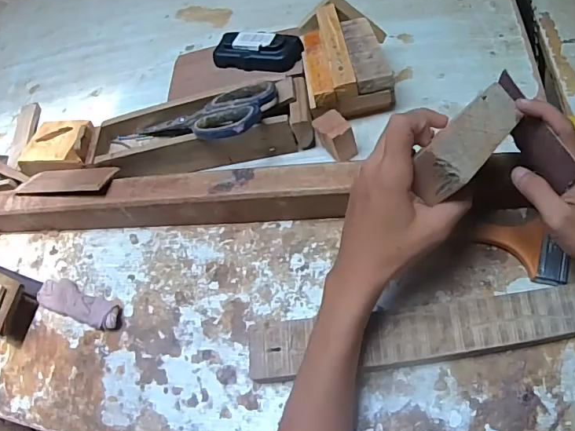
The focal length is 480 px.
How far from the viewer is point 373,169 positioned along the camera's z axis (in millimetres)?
323

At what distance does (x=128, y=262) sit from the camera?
1.681ft

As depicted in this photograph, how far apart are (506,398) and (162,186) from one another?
14.89 inches

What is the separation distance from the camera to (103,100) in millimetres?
675

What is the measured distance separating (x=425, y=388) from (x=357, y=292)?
0.375 feet

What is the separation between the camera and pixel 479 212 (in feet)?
1.33

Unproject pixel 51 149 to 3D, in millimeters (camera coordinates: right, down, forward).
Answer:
(-317, -81, 580)

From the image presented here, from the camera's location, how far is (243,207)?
460mm

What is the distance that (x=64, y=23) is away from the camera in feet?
2.78

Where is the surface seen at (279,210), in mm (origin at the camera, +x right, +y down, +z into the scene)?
(-7, -5, 453)

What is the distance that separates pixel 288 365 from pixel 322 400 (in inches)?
2.64

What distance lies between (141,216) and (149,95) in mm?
228

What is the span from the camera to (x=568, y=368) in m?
0.34

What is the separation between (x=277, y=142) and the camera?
0.52m

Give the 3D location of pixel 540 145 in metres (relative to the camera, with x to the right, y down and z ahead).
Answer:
(0.187, -0.053, 0.322)

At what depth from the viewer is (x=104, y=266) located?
521 millimetres

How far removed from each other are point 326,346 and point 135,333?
0.23m
